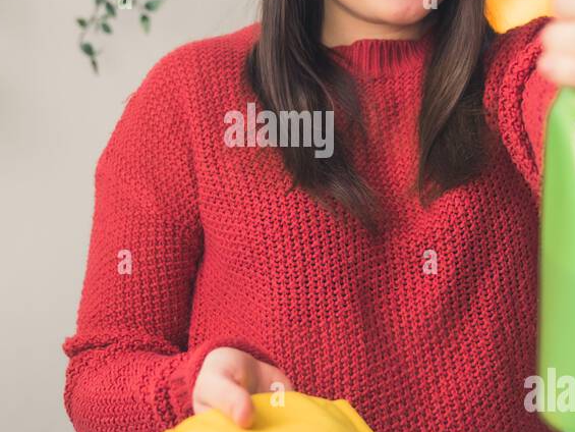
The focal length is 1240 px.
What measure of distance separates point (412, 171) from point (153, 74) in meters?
0.24

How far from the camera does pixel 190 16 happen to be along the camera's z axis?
1.83 meters

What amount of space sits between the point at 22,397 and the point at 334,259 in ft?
3.16

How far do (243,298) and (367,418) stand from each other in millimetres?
133

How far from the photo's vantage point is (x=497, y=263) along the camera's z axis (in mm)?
934

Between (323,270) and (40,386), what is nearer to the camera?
(323,270)

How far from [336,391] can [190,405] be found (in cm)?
13

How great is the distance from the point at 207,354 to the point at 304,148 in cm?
18

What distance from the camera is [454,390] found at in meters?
0.93

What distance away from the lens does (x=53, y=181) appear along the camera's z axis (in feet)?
5.73

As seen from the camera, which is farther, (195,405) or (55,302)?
(55,302)

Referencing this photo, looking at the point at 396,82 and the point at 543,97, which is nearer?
the point at 543,97

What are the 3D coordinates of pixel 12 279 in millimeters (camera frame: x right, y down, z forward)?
(-384, 89, 1734)

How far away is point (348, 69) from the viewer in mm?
998

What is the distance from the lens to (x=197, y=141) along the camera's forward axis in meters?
0.99

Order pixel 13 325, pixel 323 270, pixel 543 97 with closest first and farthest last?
pixel 543 97
pixel 323 270
pixel 13 325

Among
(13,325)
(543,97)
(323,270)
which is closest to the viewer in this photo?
(543,97)

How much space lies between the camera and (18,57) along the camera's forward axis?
169 cm

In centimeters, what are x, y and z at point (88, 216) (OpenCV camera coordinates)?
(-29, 0, 179)

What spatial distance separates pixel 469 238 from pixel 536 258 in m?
0.06

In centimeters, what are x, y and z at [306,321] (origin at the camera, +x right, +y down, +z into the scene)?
(1, 8, 94)

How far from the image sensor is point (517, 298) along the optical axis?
3.09 ft

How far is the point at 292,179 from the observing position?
0.95 metres
